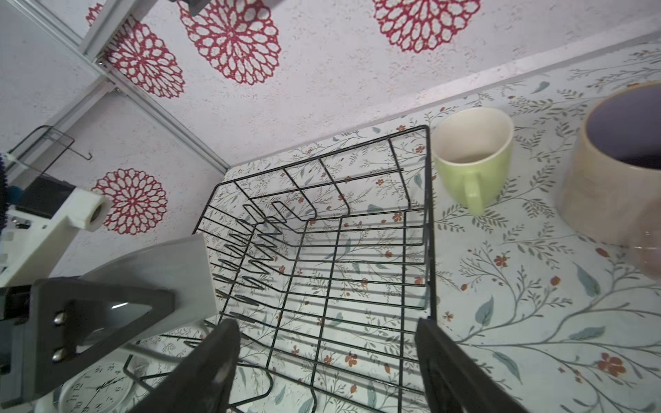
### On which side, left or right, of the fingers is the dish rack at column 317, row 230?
left

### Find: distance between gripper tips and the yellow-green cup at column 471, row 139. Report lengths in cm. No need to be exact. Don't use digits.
thirty centimetres

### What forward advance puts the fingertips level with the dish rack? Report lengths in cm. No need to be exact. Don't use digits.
thirty-two centimetres

